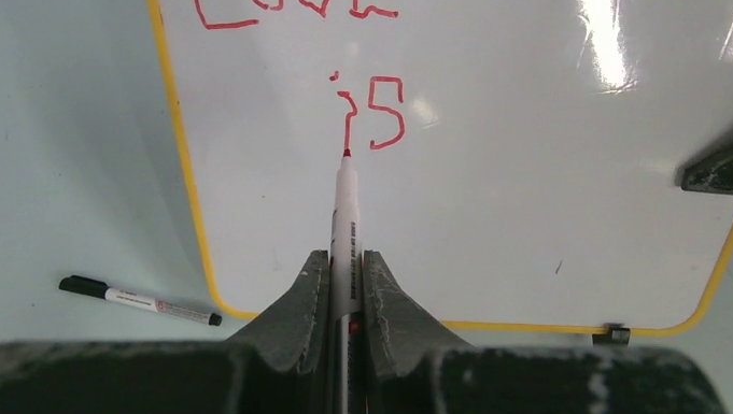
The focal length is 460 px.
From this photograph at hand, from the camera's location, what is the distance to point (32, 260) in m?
0.398

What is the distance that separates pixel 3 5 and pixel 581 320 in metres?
0.608

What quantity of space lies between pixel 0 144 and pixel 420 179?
1.353 feet

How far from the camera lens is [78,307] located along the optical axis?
1.273ft

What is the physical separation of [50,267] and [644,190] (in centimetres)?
45.8

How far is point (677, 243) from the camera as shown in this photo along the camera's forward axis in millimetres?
275

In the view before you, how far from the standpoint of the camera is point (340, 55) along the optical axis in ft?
0.754

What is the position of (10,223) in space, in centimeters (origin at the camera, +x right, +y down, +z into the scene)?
(-32.2, 1.5, 40.7)

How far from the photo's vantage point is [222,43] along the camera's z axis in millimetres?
236

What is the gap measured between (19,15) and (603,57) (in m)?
0.538

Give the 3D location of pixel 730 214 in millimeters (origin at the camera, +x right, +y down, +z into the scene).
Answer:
(207, 4, 266)

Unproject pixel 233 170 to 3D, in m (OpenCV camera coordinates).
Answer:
(-0.080, -0.022, 0.276)

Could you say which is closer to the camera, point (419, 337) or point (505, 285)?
point (419, 337)

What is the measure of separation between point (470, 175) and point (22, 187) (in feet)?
1.331

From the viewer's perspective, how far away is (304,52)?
23.2 cm

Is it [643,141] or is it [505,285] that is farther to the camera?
[505,285]

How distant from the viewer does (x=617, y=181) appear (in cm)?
25.7

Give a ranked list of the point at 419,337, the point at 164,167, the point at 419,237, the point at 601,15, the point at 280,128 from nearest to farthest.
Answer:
the point at 419,337 < the point at 601,15 < the point at 280,128 < the point at 419,237 < the point at 164,167

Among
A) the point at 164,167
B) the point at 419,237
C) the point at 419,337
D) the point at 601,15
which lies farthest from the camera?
the point at 164,167

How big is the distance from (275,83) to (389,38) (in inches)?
2.57

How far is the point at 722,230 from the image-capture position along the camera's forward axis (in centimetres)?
27.1

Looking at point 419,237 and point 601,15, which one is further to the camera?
point 419,237

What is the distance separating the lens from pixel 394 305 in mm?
97
